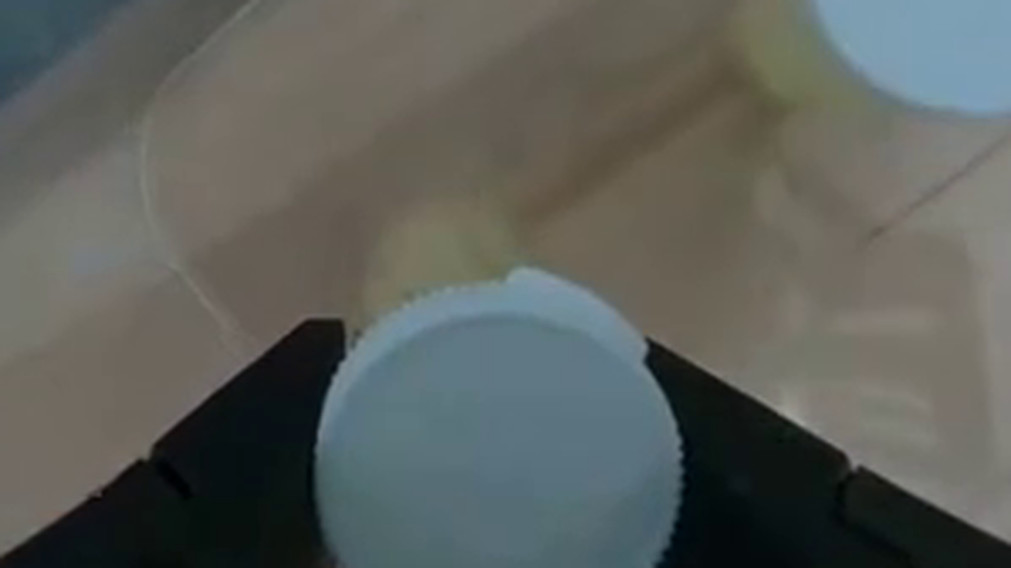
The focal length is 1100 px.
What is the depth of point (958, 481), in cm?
14.5
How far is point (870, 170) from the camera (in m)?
0.14
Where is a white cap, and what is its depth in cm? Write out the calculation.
Location: (495, 485)
Edge pixels: (322, 524), (668, 408)
Size in pixels = √((668 − 322)² + (524 − 408)²) = 365 px
True size ≈ 2.5 cm
Distance from the camera = focal length × true size ÷ size in pixels = 1100 × 2.5 ÷ 365 = 7.5 cm
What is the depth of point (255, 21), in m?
0.16
